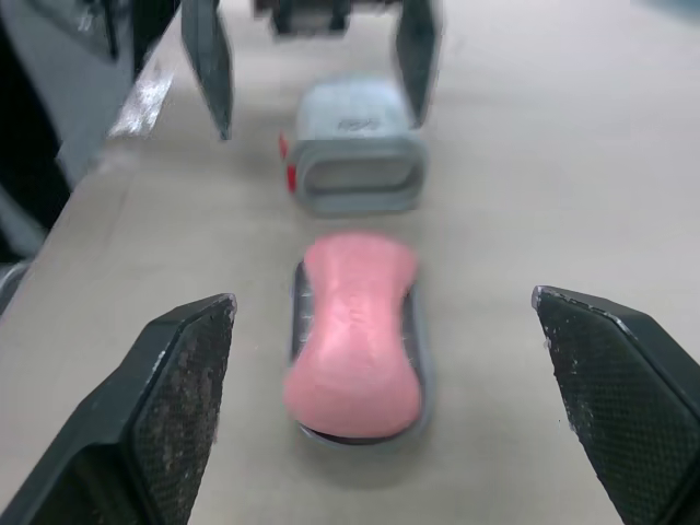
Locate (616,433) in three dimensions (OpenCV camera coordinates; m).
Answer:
(0.044, 0.028, 0.071)

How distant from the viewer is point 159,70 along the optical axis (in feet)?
1.047

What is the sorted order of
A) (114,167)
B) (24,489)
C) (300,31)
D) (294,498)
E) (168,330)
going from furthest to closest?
1. (114,167)
2. (300,31)
3. (294,498)
4. (168,330)
5. (24,489)

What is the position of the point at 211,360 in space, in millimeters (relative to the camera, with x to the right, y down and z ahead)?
(-27, 19, 84)

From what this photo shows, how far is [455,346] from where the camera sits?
181 millimetres

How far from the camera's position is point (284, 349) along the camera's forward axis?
182 millimetres

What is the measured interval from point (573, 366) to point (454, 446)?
80 millimetres

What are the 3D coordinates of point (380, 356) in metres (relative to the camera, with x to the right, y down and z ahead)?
(0.010, 0.032, 0.152)

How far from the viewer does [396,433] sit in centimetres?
15.8

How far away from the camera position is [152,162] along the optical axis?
25.5cm

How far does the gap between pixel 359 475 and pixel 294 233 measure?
0.123 metres

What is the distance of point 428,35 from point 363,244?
0.309ft

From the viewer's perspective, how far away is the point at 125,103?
29.3cm

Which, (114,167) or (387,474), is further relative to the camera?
(114,167)

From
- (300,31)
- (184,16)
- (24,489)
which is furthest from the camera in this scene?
(300,31)

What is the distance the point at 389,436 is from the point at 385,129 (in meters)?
0.146

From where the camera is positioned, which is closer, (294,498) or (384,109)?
(294,498)

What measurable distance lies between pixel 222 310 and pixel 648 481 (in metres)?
0.081

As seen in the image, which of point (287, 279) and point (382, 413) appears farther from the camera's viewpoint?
point (287, 279)

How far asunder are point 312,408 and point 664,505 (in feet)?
0.338

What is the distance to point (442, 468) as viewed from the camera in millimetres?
146

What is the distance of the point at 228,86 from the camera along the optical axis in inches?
6.83

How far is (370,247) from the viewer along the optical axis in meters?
0.185
